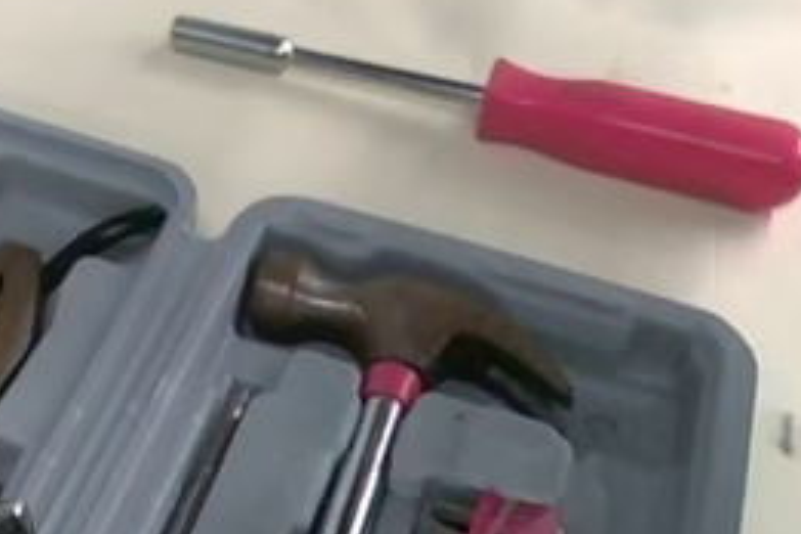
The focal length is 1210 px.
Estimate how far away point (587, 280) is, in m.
0.270
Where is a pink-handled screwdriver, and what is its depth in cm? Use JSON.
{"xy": [673, 142], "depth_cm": 31.6}
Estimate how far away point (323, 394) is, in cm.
24.8
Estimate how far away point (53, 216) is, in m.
0.280
